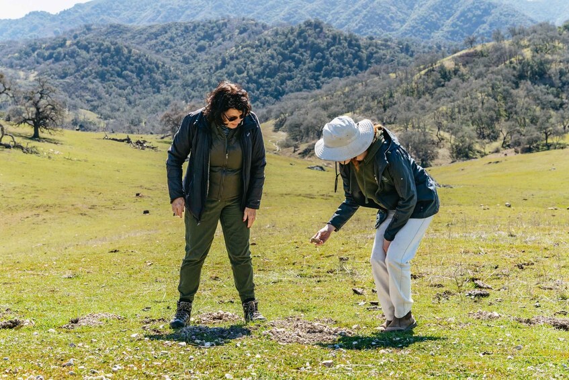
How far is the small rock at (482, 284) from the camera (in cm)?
1052.7
